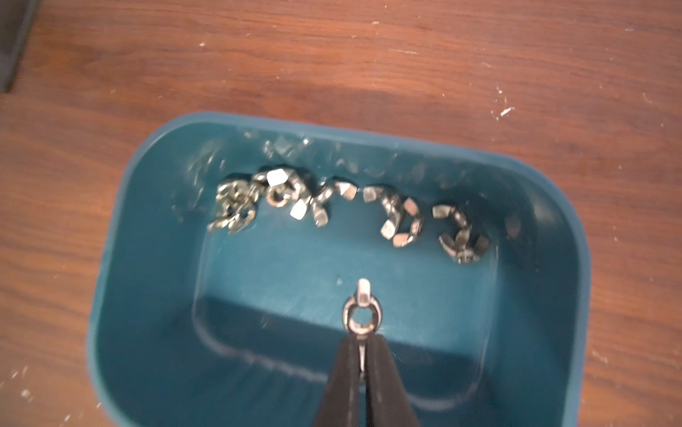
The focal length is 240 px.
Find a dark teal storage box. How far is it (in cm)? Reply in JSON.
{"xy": [216, 331], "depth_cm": 18.8}
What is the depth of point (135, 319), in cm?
14.7
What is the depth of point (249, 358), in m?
0.182
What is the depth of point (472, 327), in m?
0.171
